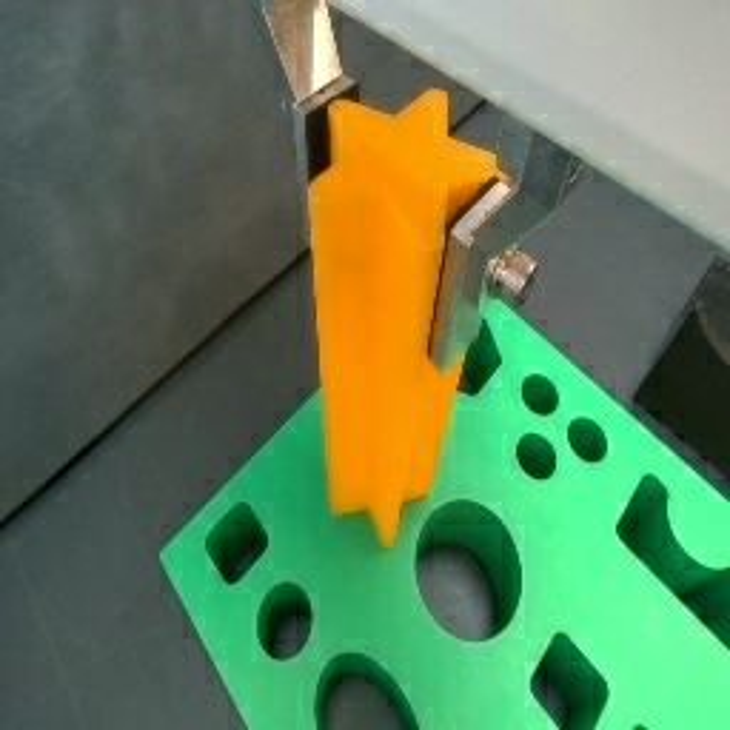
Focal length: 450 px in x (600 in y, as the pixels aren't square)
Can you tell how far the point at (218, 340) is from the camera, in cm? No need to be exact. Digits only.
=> 35
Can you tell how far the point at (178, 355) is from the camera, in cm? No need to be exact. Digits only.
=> 33
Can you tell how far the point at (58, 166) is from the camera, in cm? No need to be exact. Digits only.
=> 29
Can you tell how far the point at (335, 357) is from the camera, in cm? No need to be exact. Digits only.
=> 15
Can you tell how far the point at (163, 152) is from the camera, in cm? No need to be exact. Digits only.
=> 32
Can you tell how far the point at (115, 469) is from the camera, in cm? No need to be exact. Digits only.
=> 30
